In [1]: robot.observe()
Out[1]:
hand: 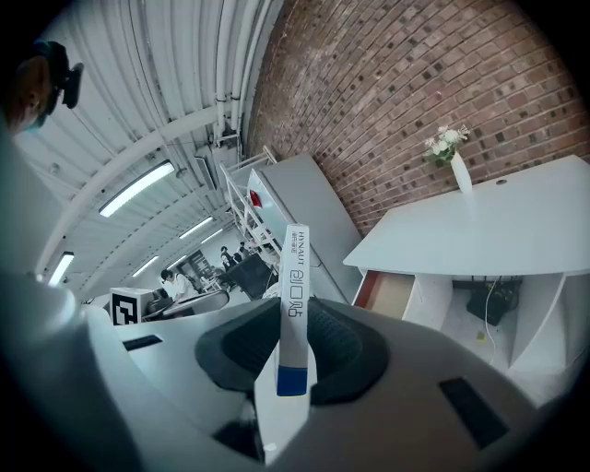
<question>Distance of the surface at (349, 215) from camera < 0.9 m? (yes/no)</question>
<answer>no</answer>
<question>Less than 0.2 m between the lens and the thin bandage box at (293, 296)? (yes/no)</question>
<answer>yes</answer>
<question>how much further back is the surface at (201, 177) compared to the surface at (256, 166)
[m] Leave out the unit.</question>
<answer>1.10</answer>
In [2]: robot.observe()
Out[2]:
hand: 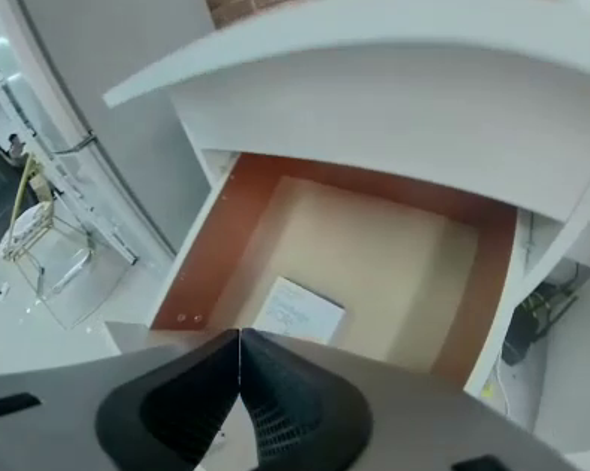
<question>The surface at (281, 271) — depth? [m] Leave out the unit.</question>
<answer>0.30</answer>
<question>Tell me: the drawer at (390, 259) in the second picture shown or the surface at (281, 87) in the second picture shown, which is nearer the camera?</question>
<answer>surface at (281, 87) in the second picture shown</answer>
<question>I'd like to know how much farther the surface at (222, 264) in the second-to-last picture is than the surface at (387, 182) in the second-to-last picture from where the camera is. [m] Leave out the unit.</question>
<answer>3.70</answer>
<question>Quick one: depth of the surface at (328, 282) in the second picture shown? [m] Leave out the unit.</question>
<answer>0.28</answer>
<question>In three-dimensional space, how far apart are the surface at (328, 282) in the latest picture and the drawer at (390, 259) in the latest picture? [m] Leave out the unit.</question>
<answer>0.08</answer>
